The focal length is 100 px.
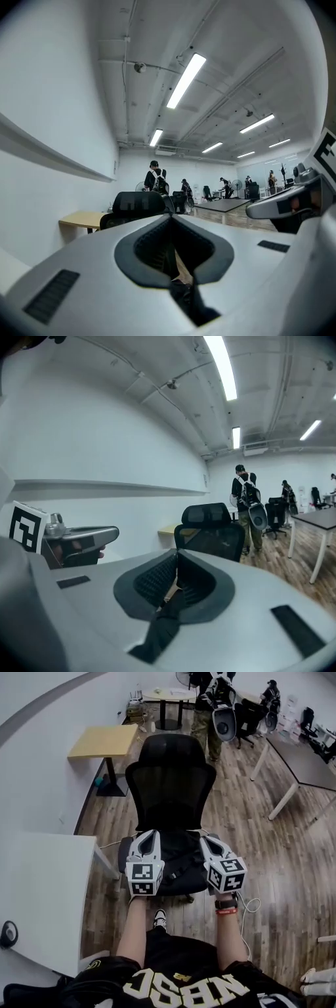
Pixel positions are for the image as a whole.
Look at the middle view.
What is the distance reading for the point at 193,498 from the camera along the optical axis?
2.98 meters

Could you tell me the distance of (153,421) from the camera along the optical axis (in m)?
1.59

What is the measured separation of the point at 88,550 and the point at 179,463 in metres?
2.38

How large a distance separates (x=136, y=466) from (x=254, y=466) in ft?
14.40

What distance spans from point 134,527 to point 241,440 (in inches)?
174.91

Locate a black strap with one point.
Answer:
[158,624]

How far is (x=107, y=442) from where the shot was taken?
962mm

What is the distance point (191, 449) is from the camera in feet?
9.64

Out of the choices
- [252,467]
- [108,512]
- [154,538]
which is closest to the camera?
[108,512]

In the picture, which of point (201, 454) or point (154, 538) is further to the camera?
point (201, 454)

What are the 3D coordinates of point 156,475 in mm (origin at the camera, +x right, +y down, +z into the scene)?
(-192, -469, 1590)

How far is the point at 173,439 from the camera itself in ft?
6.96

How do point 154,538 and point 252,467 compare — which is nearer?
point 154,538

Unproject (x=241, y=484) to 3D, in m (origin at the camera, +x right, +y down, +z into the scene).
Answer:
(1.270, -0.348, 1.424)

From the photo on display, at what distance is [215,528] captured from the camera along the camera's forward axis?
627mm

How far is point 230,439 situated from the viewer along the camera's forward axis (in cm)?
258.5

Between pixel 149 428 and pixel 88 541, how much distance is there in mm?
1989

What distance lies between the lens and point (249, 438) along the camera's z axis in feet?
8.48
